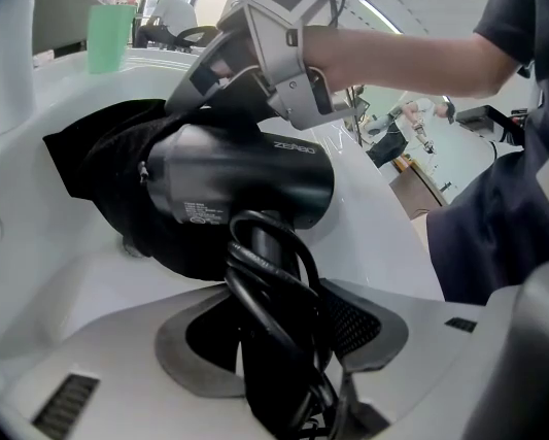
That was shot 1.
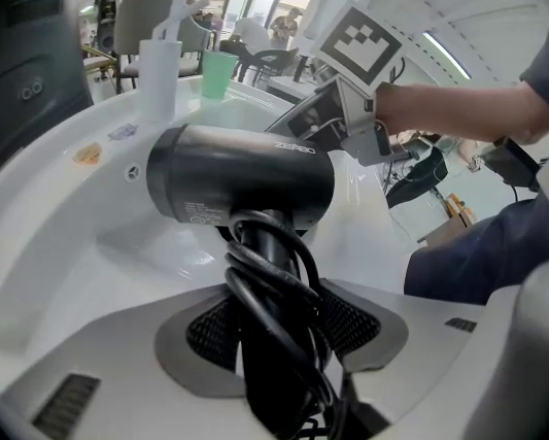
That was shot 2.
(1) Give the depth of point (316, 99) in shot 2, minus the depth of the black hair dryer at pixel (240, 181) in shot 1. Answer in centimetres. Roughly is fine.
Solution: 2 centimetres
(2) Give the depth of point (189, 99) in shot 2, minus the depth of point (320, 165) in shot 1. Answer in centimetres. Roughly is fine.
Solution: 12 centimetres
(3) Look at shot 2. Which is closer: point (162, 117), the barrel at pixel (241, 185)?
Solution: the barrel at pixel (241, 185)
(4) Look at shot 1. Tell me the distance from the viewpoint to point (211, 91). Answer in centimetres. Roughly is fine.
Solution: 10 centimetres
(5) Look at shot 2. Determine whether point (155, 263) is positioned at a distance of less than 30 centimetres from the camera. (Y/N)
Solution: Y
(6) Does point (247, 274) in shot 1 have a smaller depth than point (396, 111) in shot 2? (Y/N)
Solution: Y
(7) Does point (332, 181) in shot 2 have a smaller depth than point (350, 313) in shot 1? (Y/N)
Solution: N
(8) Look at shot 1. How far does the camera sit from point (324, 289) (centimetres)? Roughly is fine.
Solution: 10 centimetres
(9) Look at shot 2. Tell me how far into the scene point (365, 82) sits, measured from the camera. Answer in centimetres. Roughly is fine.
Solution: 9 centimetres
